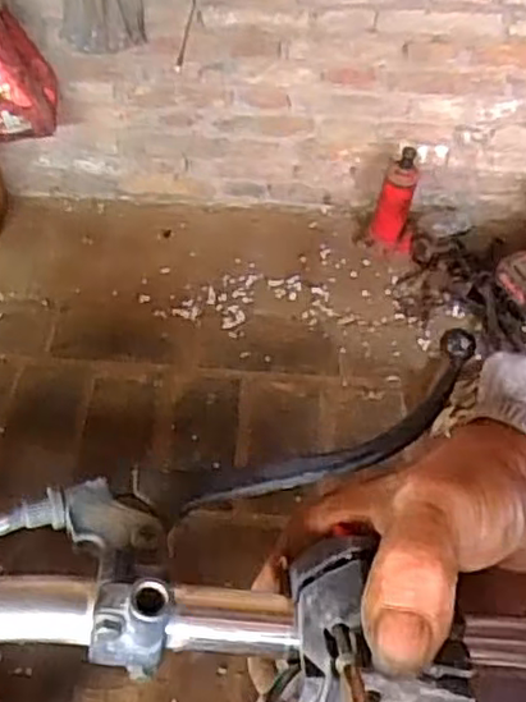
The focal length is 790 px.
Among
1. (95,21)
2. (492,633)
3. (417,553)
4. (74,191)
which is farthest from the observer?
(74,191)

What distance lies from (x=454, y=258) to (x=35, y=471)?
1069 millimetres

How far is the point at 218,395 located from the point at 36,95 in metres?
0.716

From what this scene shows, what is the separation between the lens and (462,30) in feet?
5.393

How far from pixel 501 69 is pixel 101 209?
0.998m

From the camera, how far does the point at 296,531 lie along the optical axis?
313 millimetres

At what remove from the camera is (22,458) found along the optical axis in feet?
5.232

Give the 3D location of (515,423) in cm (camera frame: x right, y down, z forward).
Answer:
(9.7, 2.8, 31.2)

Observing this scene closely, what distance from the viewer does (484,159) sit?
188.8cm

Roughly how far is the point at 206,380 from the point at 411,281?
0.554 meters

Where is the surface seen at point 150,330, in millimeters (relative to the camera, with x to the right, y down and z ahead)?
(-248, -45, 1720)

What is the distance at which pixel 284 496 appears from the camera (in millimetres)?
1503

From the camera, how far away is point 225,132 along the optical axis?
1.799 metres

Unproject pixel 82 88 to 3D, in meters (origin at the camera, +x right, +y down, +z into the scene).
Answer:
(-0.398, -0.578, 1.696)

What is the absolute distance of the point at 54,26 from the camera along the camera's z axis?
5.118 ft

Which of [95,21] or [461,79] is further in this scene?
[461,79]

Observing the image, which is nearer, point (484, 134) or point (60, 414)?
point (60, 414)

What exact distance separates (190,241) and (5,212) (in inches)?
17.52

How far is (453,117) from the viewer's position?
5.885 ft

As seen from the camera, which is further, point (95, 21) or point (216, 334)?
point (216, 334)

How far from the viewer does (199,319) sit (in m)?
1.748

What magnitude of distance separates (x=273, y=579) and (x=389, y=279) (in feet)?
5.243

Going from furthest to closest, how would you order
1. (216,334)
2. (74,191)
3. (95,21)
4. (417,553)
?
(74,191), (216,334), (95,21), (417,553)
